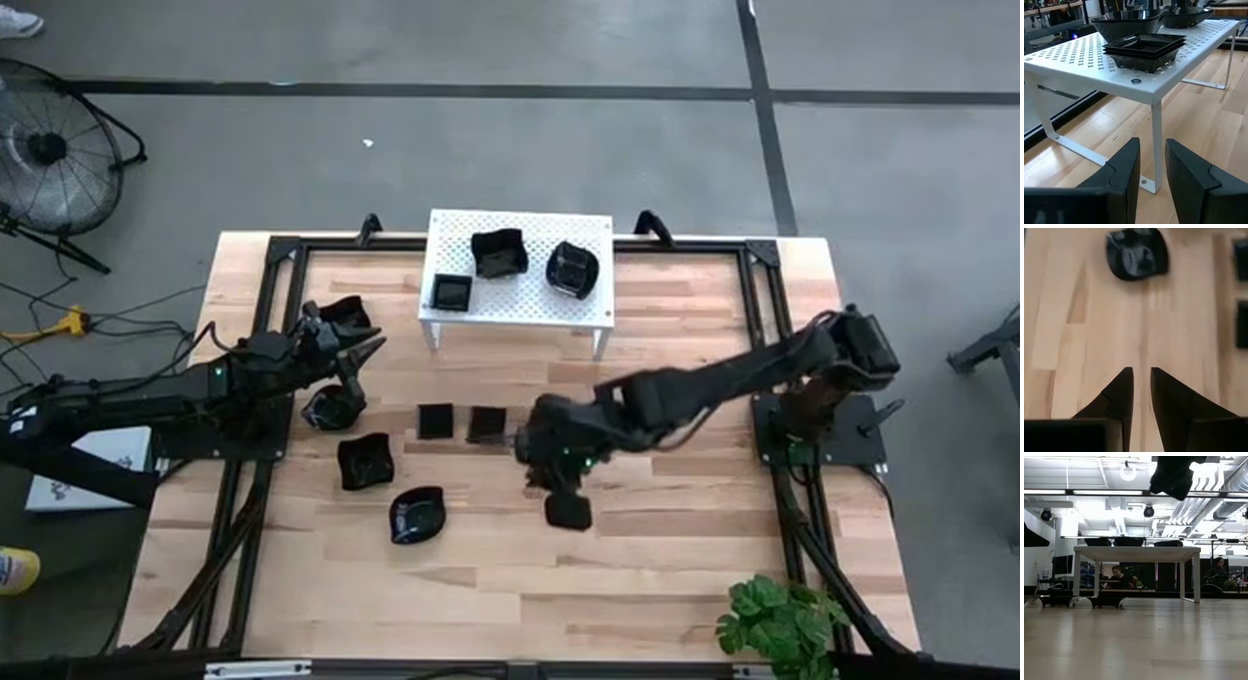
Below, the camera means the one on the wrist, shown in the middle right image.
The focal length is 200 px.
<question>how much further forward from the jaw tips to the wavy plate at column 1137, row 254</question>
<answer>0.213 metres</answer>
